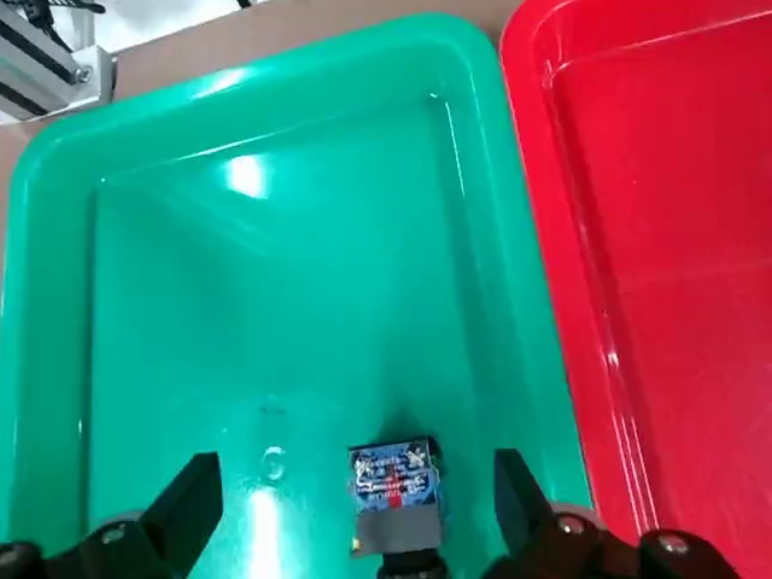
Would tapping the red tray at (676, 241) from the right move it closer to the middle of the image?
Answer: yes
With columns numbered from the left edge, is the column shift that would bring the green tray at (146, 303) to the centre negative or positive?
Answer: positive
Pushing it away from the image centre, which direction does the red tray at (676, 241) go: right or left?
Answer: right
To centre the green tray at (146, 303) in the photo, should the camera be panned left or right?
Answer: left
